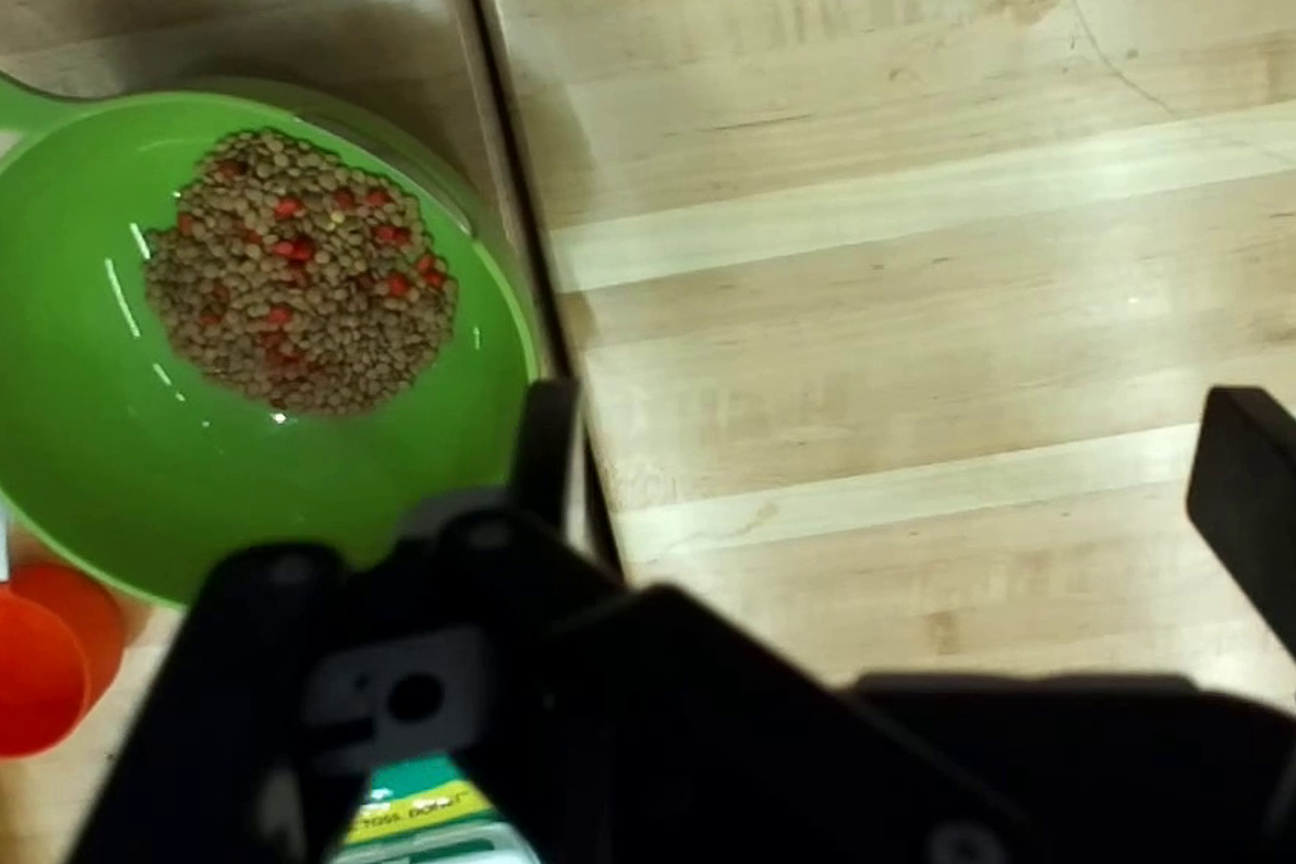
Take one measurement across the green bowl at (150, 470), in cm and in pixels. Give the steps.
Real span ≈ 17.1 cm
Opposite edges: (150, 596), (198, 91)
Apparent span = sqrt((198 - 150)^2 + (596 - 91)^2) = 507 px
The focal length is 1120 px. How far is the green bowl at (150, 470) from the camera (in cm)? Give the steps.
Distance = focal length * real span / apparent span = 1120 * 17.1 / 507 = 37.8 cm
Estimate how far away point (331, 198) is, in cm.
40.1
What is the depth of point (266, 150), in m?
0.387
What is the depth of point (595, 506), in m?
0.483
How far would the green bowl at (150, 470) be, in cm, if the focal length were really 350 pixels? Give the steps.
Distance = focal length * real span / apparent span = 350 * 17.1 / 507 = 11.8 cm
